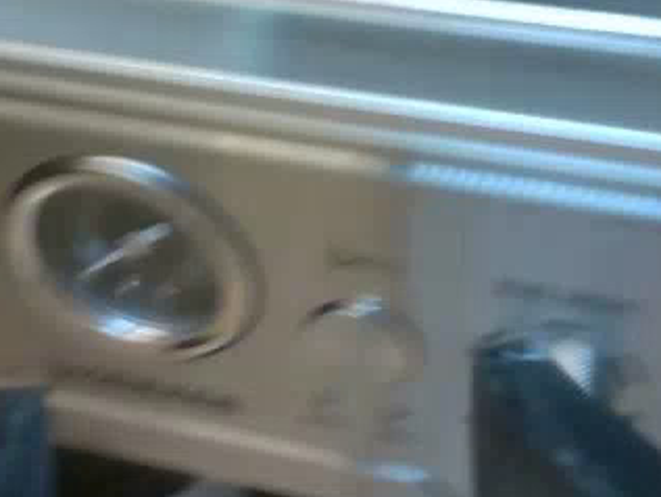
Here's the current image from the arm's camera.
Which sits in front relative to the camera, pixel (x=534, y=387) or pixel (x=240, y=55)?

pixel (x=534, y=387)

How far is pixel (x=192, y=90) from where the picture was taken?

about 7.5 in

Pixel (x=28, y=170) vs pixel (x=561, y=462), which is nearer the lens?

pixel (x=561, y=462)

